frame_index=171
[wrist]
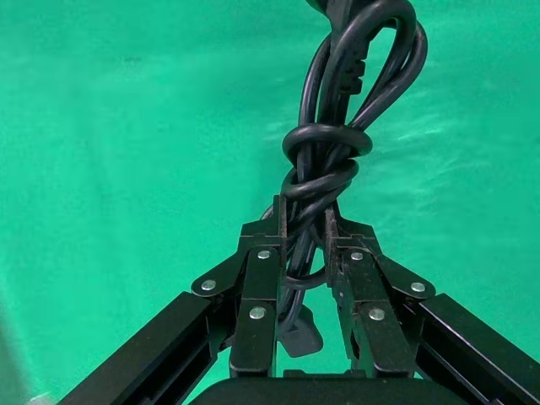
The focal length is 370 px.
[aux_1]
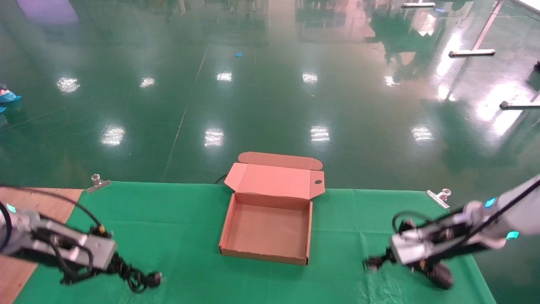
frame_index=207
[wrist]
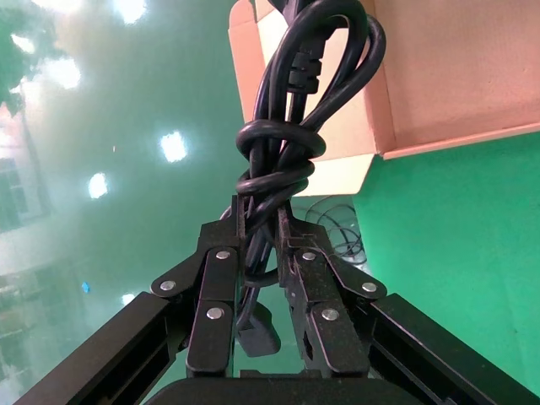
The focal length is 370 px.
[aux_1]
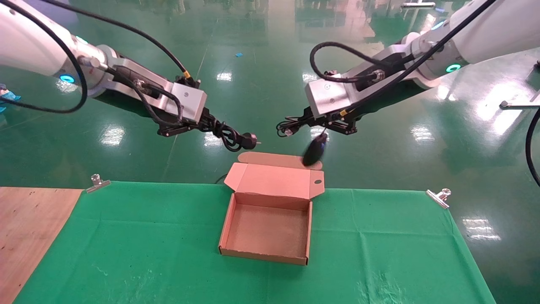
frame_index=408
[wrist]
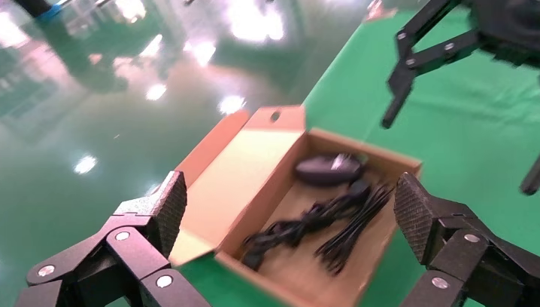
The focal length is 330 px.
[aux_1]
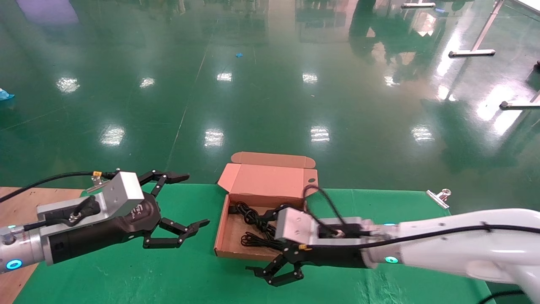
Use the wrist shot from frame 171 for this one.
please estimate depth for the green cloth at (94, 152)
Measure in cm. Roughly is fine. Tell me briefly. The green cloth at (94, 152) sits about 30 cm away.
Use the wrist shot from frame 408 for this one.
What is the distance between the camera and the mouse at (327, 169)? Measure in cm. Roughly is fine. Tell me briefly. 49 cm, roughly.
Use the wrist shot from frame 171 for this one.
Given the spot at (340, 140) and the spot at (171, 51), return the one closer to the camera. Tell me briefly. The spot at (340, 140) is in front.
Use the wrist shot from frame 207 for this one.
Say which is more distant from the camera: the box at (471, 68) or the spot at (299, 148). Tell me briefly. My answer is the box at (471, 68).
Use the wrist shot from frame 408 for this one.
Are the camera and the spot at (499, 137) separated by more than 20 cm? Yes.
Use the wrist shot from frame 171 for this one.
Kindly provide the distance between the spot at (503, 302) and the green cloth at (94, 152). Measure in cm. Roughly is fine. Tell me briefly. Somewhere around 34 cm.
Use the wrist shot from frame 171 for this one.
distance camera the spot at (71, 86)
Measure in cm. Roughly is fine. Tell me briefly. 29 cm from the camera.
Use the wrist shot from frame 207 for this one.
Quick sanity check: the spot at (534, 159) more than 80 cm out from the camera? No.
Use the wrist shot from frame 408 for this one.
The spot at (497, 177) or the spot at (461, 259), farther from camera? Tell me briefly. The more distant is the spot at (497, 177).
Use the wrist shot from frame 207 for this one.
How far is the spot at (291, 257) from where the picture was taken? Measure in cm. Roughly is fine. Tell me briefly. Looks like 13 cm.
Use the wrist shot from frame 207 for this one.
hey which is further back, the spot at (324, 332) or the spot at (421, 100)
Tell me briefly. I'd go with the spot at (421, 100).
